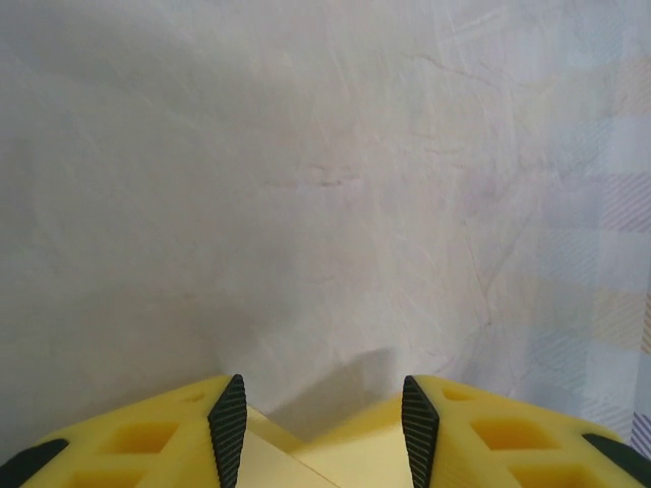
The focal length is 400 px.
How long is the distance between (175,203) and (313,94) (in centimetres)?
4.8

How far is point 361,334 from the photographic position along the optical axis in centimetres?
12.8

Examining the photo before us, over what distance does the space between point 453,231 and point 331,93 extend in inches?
3.21

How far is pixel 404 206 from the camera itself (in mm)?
138

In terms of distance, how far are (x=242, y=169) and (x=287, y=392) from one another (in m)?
0.06

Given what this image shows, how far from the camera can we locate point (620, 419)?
0.47m

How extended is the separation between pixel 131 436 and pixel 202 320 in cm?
2.7

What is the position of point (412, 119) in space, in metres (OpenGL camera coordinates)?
(0.032, 0.043, -0.137)

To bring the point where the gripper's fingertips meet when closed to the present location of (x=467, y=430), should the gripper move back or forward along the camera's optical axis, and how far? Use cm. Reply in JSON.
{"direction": "back", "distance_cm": 2.8}

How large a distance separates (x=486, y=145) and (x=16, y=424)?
183 mm

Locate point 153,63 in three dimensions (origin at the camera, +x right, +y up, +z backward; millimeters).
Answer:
(-33, 36, -78)

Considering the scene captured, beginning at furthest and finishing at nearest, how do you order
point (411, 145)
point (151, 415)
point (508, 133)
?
point (508, 133) → point (411, 145) → point (151, 415)

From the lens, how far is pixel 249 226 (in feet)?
0.32

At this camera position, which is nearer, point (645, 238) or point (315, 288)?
point (315, 288)

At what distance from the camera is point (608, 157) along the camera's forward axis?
1.072 feet

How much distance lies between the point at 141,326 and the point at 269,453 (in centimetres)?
5.3

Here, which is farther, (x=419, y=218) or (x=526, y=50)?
(x=526, y=50)

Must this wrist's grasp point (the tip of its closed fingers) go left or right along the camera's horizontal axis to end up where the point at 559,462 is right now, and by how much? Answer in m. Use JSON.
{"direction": "right", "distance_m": 0.034}

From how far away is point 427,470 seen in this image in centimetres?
7.5

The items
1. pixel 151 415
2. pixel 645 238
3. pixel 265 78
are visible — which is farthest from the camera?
pixel 645 238

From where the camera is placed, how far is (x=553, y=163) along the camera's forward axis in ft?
0.78

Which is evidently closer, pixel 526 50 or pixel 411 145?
pixel 411 145

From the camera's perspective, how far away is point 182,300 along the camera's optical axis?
8.6cm

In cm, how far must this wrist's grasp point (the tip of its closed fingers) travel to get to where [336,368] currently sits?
2.9

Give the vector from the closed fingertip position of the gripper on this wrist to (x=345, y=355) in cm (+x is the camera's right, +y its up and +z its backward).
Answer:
(0.7, 0.1, -3.1)

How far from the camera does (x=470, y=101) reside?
163 millimetres

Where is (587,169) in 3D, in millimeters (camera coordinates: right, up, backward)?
(195, 55, -288)
